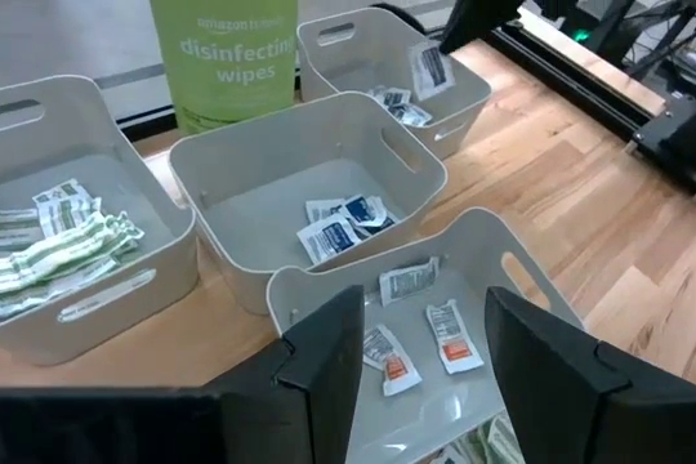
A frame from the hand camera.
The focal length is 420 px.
In the end effector frame, what up/down move lines me up with the packet at x=428, y=67?
Up 7.1 centimeters
For the next grasp on the packet at x=428, y=67, shift left or shift right?
Right
Tool tip moves 76 centimeters along its heading. Still short of the packet at x=428, y=67 afterwards?
No
